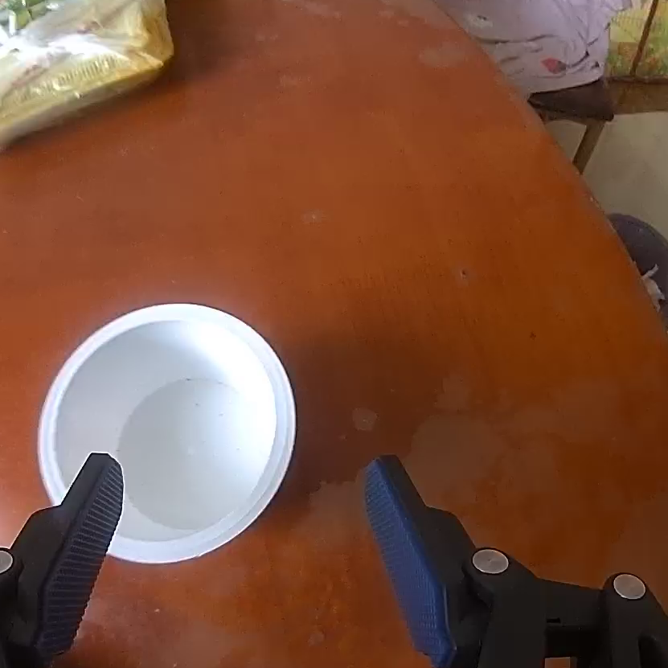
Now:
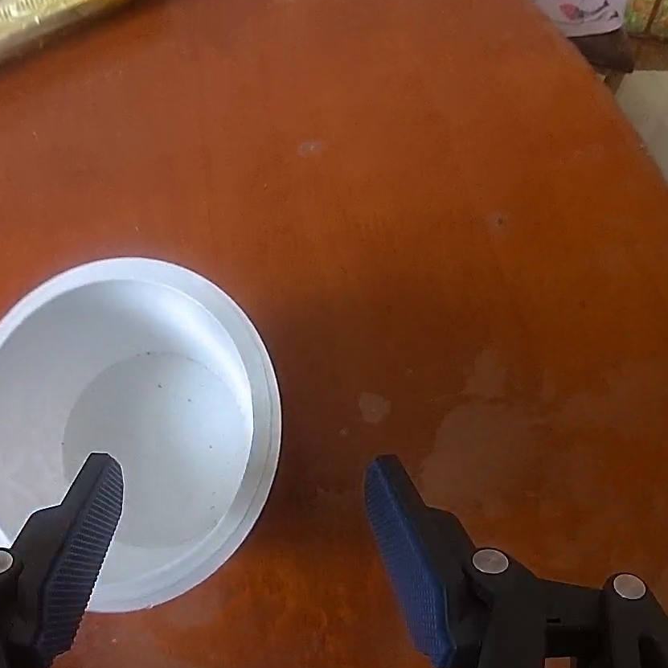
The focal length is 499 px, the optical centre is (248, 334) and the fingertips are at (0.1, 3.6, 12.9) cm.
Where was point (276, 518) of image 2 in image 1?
[288, 504]
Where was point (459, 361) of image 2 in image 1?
[431, 382]
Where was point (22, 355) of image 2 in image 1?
[85, 385]
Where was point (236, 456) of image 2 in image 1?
[258, 455]
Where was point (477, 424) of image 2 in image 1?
[446, 431]
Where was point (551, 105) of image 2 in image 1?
[514, 173]
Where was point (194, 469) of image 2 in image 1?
[223, 466]
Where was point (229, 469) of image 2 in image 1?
[252, 465]
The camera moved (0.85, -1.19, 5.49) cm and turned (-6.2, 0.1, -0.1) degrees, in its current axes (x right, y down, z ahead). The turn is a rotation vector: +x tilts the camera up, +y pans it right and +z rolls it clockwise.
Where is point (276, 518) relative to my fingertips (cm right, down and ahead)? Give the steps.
Match in image 1: (288, 504)
Lens distortion: small
With the camera's turn undone = (288, 504) rotated by (6.2, -0.1, 0.1) degrees = (286, 446)
Parallax in y = 446 - 518 = -72 px
Pixels from centre = 446 - 334 = 112 px
Depth = (focal length · move down - pixels from centre · move ahead) / parallax = (499 · (-1.19) - 112 · 5.49) / (-72) = (-593.81 - 614.88) / (-72) = -1208.69 / (-72) = 16.8 cm
Right of the camera ≈ 1.0 cm
Down from the camera ≈ 6.5 cm
Offset = (right, down, depth) - fingertips = (1.0, 6.5, 16.8) - (0.1, 3.6, 12.9) = (0.9, 2.9, 3.9) cm
Between the fingers? no
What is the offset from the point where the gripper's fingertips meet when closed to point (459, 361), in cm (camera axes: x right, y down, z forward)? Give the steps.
Match in image 1: (431, 382)
Lens distortion: significant, but it mostly cancels in the depth
With the camera's turn undone = (431, 382) rotated by (6.2, -0.1, 0.1) degrees = (429, 328)
Parallax in y = 328 - 361 = -33 px
Pixels from centre = 328 - 334 = -6 px
Depth = (focal length · move down - pixels from centre · move ahead) / parallax = (499 · (-1.19) - (-6) · 5.49) / (-33) = (-593.81 - (-32.94)) / (-33) = -560.87 / (-33) = 17.0 cm
Right of the camera ≈ 7.7 cm
Down from the camera ≈ 1.0 cm
Offset = (right, down, depth) - fingertips = (7.7, 1.0, 17.0) - (0.1, 3.6, 12.9) = (7.6, -2.6, 4.1) cm
Between the fingers? no
